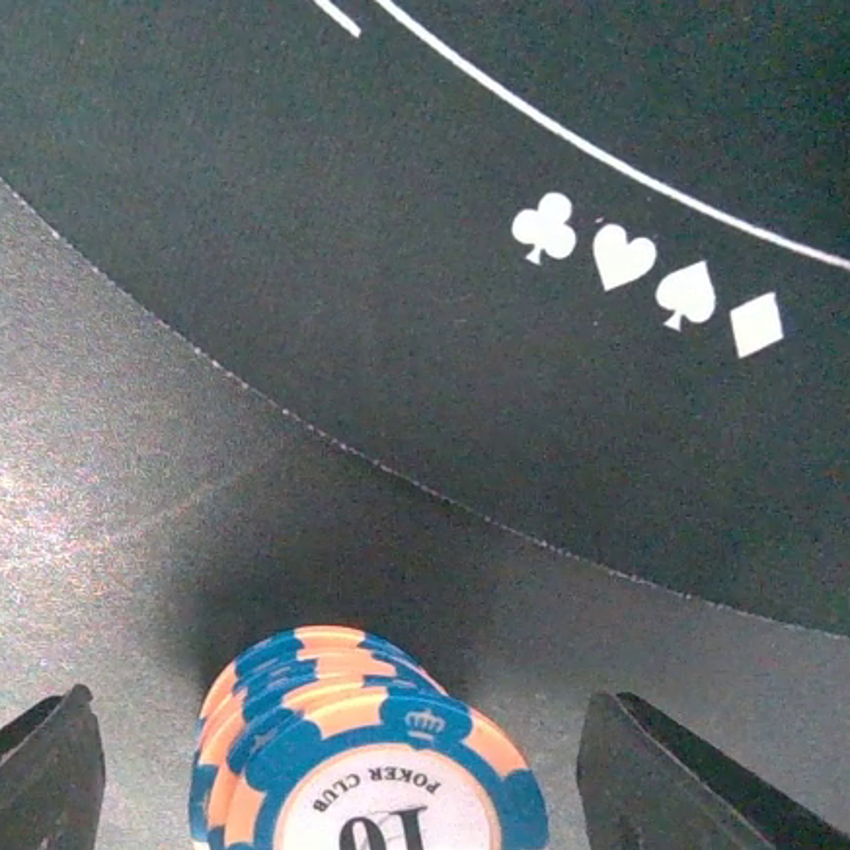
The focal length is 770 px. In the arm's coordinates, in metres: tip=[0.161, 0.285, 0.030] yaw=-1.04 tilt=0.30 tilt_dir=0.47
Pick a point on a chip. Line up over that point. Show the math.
Chip: pixel (386, 813)
Going straight down, the gripper lands at: (341, 735)
Gap right in the picture ≈ 0.005 m
Gap up in the picture ≈ -0.005 m
Picture right, in the arm's axes = (cos(yaw), sin(yaw)) = (cos(-1.04), sin(-1.04)) = (0.506, -0.862)
Picture up, in the arm's axes = (-sin(yaw), cos(yaw)) = (0.862, 0.506)
Move = gap right · picture right + gap up · picture up = 0.005 · (0.506, -0.862) + (-0.005) · (0.862, 0.506) = (-0.002, -0.007) m
Goal = tip + move = (0.161, 0.285) + (-0.002, -0.007) = (0.159, 0.278) m
Distance to move = √((-0.002)² + (-0.007)²) = 0.007 m
Already lined up (within 0.02 m)? 0.007 < 0.02, so yes
